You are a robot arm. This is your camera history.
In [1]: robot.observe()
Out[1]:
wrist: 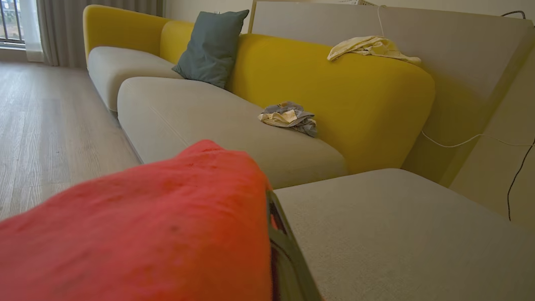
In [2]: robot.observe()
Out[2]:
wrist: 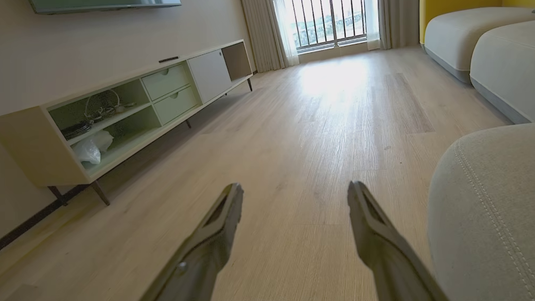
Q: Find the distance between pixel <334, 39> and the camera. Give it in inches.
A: 130
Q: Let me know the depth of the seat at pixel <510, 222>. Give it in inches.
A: 10
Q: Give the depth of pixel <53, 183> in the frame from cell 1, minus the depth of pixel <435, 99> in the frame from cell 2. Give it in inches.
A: -19
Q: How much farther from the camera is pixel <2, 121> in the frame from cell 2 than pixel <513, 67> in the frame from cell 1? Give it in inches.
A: 13
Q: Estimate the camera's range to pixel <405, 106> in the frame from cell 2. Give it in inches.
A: 55
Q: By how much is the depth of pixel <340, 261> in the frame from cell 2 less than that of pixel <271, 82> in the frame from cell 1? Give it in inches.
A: 20
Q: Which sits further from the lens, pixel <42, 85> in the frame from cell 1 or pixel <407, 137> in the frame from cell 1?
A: pixel <42, 85> in the frame from cell 1
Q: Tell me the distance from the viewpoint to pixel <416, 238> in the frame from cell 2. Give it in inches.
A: 25
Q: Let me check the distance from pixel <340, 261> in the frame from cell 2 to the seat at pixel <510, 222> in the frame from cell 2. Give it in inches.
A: 18
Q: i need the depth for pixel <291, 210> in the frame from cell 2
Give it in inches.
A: 35
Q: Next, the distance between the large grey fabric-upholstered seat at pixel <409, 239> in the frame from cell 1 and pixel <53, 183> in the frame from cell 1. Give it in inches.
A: 45
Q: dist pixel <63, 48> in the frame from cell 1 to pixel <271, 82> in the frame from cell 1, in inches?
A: 102
